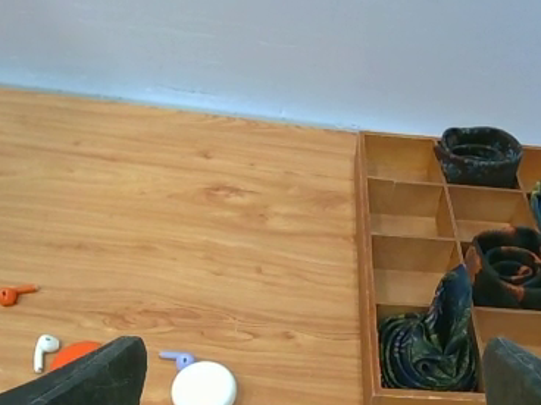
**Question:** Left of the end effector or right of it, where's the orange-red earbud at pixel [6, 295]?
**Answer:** left

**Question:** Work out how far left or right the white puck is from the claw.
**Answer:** 9.5 centimeters left

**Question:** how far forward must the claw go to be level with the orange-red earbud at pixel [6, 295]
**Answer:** 22.8 centimeters

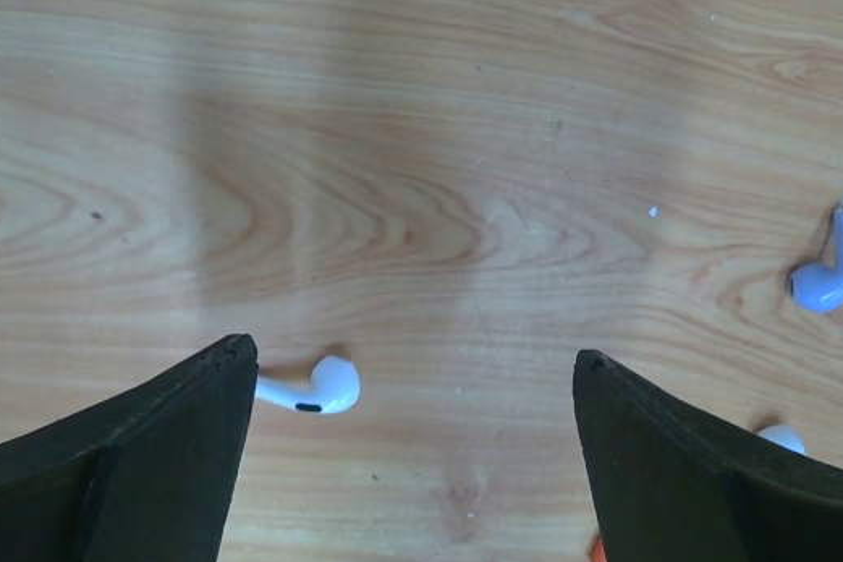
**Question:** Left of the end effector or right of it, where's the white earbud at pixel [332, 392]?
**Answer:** left

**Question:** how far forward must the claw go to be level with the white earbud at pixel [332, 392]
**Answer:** 1.1 centimeters

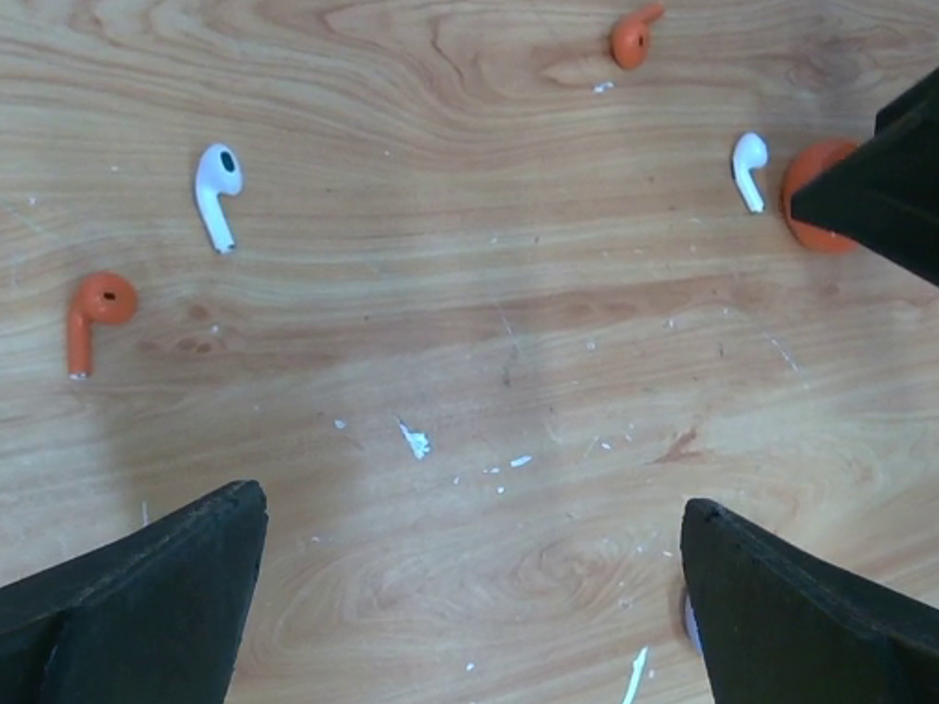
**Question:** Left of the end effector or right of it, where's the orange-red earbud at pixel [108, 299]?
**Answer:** left

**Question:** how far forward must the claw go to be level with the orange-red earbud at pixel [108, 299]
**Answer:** 7.9 centimeters

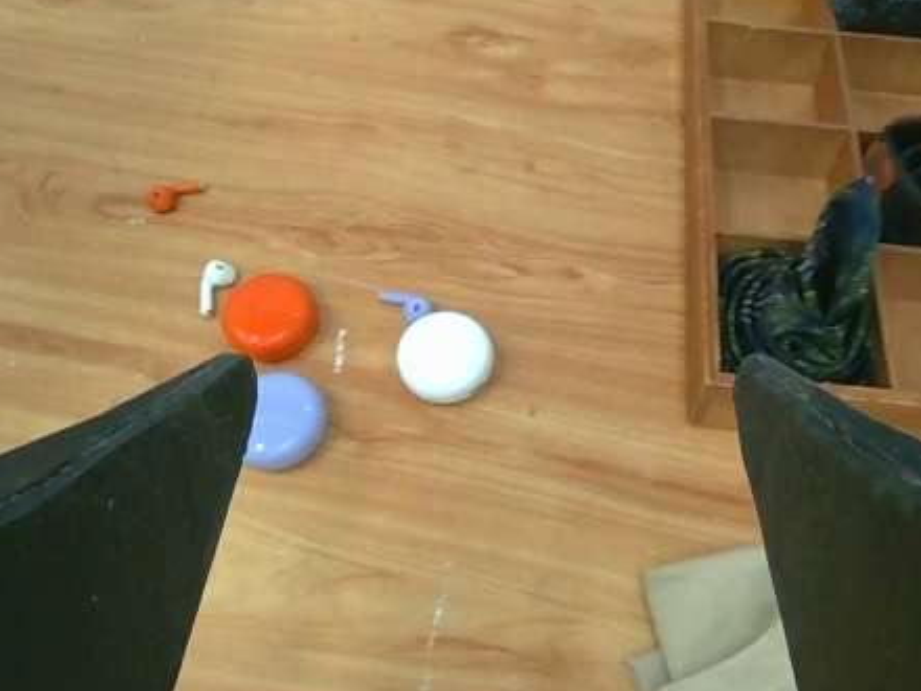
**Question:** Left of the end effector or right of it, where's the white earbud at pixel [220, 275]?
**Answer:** left

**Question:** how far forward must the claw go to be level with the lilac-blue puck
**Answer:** 11.5 centimeters

